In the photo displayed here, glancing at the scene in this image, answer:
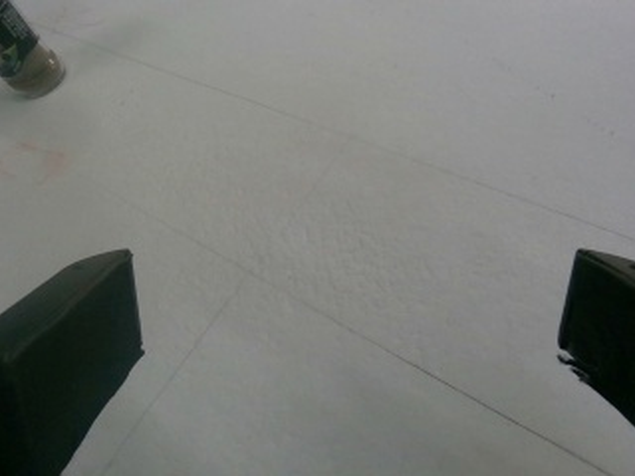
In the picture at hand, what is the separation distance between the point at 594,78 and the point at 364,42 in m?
0.131

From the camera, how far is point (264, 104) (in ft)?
0.842

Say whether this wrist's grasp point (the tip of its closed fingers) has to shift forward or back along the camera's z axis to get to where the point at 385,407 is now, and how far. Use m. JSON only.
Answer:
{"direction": "forward", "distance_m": 0.051}

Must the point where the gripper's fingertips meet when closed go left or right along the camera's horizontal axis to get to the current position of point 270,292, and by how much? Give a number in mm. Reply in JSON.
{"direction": "left", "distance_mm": 28}

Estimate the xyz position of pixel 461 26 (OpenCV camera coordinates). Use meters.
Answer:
(0.089, -0.131, 0.268)

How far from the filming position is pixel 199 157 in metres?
0.242

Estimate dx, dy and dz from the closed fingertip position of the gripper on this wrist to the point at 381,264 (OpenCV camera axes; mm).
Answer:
(22, 6, 81)

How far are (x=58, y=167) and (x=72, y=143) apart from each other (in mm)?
19

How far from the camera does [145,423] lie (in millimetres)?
173

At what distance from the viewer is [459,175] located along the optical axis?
21.3cm

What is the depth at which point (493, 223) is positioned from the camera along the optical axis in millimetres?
197

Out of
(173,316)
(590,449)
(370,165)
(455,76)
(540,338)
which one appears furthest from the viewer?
(455,76)

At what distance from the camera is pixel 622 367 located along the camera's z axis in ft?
0.265

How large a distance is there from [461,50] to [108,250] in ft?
0.753

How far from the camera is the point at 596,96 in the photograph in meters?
0.227

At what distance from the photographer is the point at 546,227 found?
19.3cm

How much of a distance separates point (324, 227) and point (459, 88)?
0.376ft

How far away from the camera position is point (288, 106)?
253 millimetres

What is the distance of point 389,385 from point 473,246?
72 millimetres

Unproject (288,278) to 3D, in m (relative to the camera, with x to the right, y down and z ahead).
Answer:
(-0.013, 0.019, 0.197)

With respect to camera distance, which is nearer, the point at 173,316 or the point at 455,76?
the point at 173,316

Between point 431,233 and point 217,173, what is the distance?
0.385 ft

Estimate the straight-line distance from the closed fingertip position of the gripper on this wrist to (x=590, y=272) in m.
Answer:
0.054

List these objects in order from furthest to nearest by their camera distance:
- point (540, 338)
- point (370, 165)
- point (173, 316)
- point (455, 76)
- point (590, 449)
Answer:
point (455, 76), point (370, 165), point (173, 316), point (540, 338), point (590, 449)

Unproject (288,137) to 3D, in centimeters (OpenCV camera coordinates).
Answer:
(-1.6, -5.6, 24.0)

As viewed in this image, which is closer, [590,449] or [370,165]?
[590,449]

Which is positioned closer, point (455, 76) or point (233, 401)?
point (233, 401)
